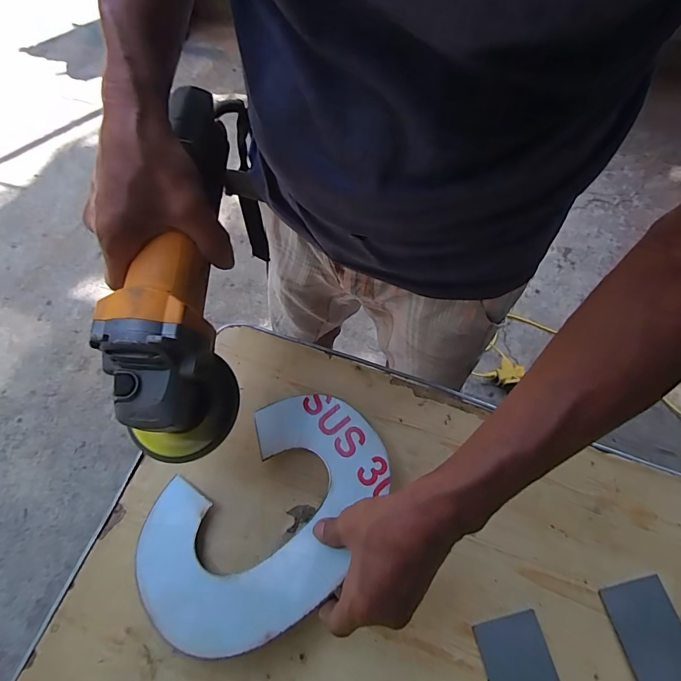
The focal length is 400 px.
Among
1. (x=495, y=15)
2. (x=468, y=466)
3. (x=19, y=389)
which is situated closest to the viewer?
(x=495, y=15)

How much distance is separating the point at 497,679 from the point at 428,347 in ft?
1.049

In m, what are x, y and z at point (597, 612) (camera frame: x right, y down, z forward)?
(0.228, 0.241, 0.353)

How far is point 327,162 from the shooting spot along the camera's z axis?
263 mm

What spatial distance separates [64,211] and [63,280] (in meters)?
0.331

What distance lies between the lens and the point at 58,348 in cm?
128.7

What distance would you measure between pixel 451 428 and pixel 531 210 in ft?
0.751

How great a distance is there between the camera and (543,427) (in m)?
0.241

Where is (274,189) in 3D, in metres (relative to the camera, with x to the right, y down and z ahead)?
(-0.067, -0.153, 0.405)

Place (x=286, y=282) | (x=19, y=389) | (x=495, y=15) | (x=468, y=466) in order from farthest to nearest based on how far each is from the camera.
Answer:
1. (x=19, y=389)
2. (x=286, y=282)
3. (x=468, y=466)
4. (x=495, y=15)

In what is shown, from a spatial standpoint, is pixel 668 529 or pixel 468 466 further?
pixel 668 529

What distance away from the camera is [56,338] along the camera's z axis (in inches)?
51.16

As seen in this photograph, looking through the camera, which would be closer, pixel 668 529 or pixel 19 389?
pixel 668 529

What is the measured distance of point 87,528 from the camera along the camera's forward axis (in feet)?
3.485

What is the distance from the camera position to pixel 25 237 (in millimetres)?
1479

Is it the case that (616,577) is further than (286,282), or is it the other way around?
(286,282)

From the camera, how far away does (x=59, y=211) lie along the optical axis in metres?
1.522

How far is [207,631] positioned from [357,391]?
0.248 metres

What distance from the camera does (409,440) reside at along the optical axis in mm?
417

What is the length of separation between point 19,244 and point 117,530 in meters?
1.547

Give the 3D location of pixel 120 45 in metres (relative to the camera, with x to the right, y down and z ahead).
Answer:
(-0.139, -0.186, 0.251)

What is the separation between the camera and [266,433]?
40.8cm

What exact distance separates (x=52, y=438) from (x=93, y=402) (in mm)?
141
